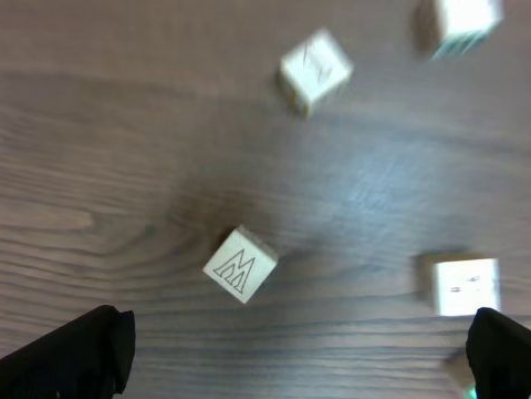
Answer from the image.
**Within 2 cm, is the end effector aimed at the block seen at [240, 265]? True or false?**
false

**I need the approach-axis distance from the fingertips to the block seen at [240, 265].**
9.1 cm

